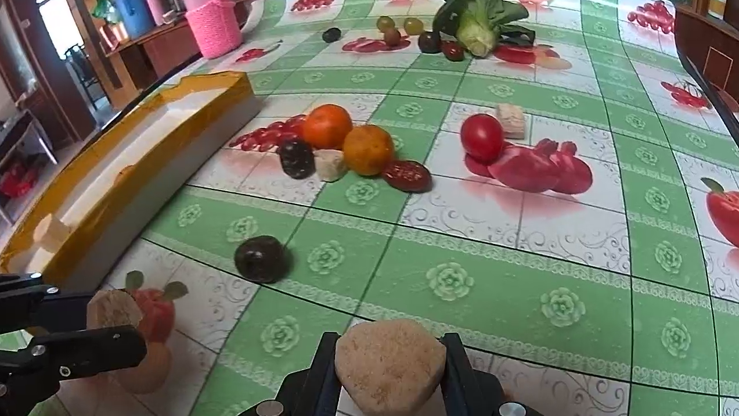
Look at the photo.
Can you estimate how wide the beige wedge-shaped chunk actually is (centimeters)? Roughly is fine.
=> 3 centimetres
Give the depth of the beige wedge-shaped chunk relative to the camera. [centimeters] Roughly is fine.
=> 9 centimetres
